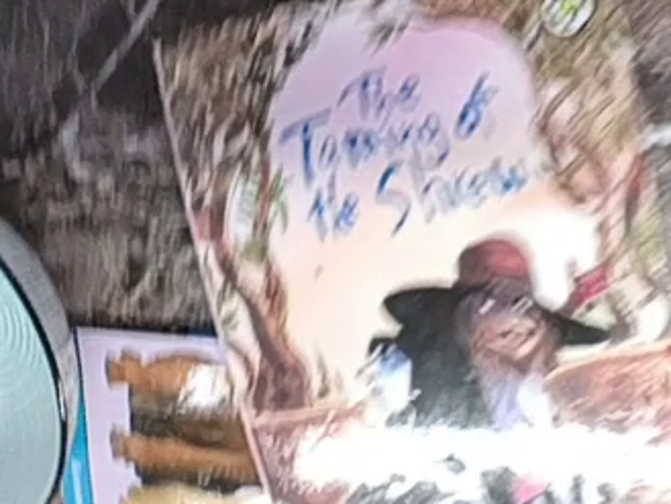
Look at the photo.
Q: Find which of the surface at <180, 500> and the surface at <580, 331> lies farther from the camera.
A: the surface at <180, 500>
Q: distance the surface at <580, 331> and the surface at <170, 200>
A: 12.6cm
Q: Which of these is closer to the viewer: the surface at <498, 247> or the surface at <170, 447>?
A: the surface at <498, 247>
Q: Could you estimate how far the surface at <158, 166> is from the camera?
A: 20.6cm
